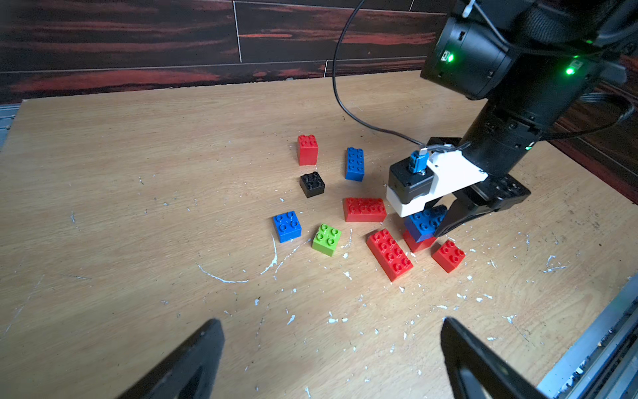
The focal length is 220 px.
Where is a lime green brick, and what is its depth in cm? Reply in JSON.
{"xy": [326, 237], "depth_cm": 31.1}
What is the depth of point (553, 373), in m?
0.273
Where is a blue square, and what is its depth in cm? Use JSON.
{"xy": [286, 222], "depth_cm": 31.3}
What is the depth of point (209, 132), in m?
0.423
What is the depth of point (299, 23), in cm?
51.1
